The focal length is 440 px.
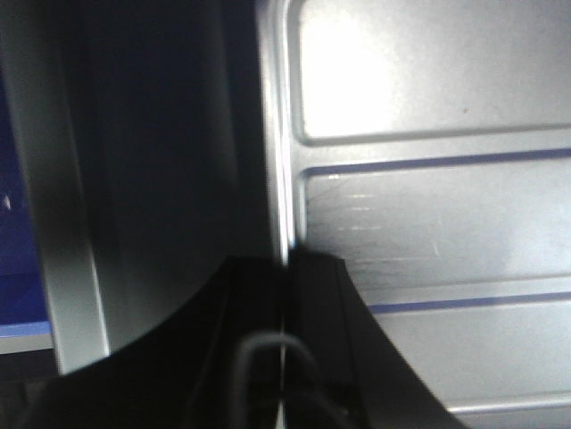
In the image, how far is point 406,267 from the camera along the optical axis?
13.3 centimetres

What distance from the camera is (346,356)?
7.5 cm

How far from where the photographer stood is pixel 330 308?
89mm

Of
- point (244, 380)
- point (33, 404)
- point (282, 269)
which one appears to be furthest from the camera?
point (282, 269)

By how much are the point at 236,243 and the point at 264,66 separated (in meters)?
0.061

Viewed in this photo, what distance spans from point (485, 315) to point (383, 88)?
3.06 inches

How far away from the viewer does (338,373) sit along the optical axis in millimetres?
71

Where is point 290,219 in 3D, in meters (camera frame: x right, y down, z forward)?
(0.004, 0.007, 0.119)

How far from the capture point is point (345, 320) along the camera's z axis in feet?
0.280

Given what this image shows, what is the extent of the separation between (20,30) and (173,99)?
0.042 metres

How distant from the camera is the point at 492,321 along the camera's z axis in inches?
5.44

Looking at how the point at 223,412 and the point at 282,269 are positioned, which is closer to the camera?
the point at 223,412

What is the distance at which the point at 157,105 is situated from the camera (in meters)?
0.131

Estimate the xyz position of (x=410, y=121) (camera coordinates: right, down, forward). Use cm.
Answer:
(3.7, -2.0, 12.1)

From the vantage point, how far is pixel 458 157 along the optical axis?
12.3 cm

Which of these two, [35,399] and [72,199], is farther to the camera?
[72,199]

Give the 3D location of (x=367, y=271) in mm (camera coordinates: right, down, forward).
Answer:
(27, 23, 132)

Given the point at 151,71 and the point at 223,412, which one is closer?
the point at 223,412

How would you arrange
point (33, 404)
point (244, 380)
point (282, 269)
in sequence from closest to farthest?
point (33, 404)
point (244, 380)
point (282, 269)

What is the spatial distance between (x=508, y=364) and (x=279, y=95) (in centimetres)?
11.4

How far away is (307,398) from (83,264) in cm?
9.4

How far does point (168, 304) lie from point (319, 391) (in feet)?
0.286

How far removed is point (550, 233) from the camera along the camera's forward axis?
0.429 ft
